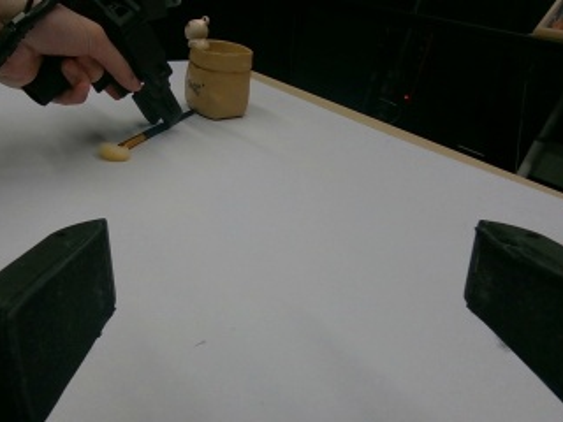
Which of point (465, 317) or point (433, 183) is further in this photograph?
point (433, 183)

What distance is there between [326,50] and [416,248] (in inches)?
70.57

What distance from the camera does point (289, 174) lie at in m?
0.362

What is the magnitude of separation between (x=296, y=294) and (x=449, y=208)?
195mm

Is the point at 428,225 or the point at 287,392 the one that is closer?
the point at 287,392

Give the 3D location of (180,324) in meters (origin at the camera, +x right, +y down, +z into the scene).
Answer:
(-0.053, 0.059, 0.196)

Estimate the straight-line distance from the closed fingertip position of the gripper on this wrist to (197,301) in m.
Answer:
0.119

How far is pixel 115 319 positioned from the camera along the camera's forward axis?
0.629ft

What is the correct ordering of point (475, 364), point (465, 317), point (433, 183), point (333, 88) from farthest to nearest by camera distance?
point (333, 88) > point (433, 183) > point (465, 317) > point (475, 364)

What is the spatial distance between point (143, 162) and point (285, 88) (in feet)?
1.161

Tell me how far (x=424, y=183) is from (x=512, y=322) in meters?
0.324

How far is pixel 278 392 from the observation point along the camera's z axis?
0.174 metres

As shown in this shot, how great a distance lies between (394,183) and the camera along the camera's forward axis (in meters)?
0.379

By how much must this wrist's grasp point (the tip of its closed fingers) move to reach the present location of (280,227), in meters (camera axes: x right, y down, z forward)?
(-0.002, 0.004, 0.174)

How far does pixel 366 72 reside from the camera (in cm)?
188.3

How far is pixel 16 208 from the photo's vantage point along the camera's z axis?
0.254 meters

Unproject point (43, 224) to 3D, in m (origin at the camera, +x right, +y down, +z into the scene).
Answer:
(-0.160, 0.009, 0.244)

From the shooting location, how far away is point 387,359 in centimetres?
20.1

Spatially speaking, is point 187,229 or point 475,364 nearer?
point 475,364

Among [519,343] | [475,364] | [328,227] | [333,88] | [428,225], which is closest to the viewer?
[519,343]

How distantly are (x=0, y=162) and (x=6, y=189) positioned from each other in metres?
0.045

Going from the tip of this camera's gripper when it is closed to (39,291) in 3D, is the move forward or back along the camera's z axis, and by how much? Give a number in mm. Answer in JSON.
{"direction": "back", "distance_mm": 52}

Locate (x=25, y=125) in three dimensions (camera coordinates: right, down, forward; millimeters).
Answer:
(-256, -85, 363)

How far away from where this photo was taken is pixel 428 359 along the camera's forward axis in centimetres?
20.6

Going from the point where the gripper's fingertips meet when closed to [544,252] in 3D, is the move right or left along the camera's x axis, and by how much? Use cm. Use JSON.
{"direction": "right", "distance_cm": 5.1}

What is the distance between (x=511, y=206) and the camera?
1.228 feet

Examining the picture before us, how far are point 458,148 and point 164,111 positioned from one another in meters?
1.795
